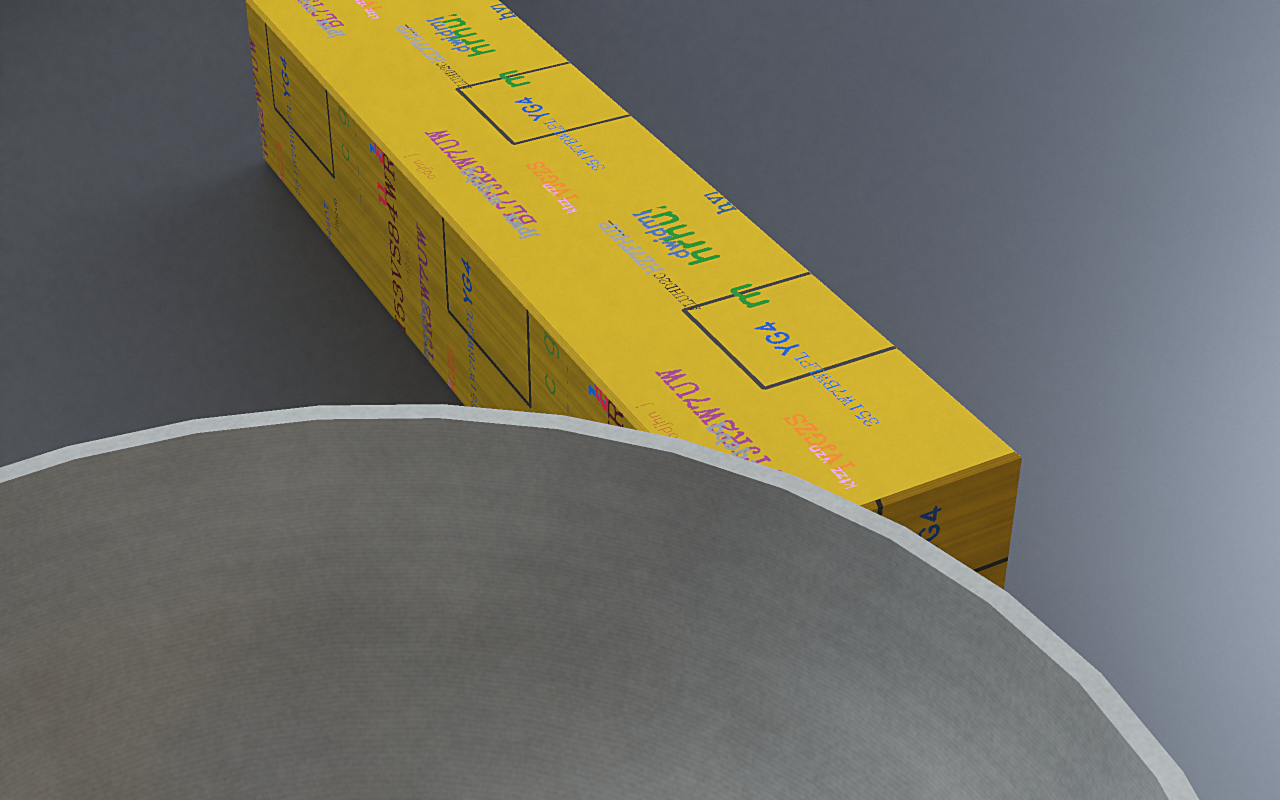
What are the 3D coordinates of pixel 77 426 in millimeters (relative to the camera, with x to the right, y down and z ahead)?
(-97, 5, 363)

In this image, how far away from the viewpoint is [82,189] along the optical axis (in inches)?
16.93

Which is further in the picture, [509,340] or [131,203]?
[131,203]

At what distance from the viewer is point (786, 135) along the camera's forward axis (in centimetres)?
45.1

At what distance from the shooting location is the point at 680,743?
0.26 meters

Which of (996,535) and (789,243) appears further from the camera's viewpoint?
(789,243)

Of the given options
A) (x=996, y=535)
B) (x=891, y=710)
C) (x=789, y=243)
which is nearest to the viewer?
(x=891, y=710)

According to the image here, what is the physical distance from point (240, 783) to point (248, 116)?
22.2 cm

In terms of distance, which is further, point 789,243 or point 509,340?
point 789,243

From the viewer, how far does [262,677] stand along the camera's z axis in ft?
0.89

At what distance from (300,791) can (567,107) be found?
15.5cm

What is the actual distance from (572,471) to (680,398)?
0.05m

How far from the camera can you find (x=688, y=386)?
0.31 m

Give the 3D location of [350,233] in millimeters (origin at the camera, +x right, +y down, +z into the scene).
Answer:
(-55, -32, 399)

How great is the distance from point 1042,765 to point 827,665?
1.27 inches

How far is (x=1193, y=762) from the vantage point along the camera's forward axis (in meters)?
0.30

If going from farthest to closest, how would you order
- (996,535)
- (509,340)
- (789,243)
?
(789,243), (509,340), (996,535)

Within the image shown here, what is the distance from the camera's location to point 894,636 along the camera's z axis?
0.812ft

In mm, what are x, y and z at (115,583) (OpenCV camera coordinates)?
(-66, 23, 263)

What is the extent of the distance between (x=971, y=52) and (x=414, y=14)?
14.0cm

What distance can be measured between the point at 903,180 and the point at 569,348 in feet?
0.46

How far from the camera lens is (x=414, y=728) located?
271 mm

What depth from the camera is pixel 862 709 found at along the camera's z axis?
251mm
